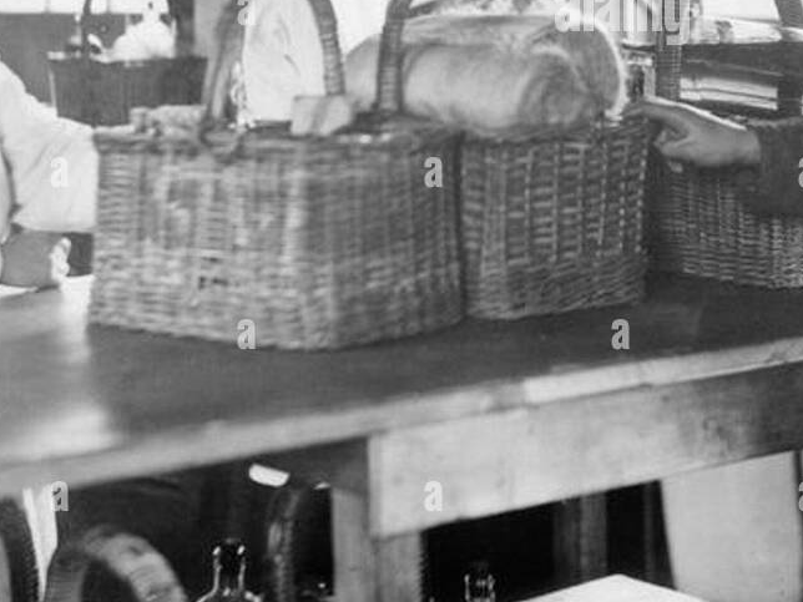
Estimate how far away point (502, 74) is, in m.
2.055
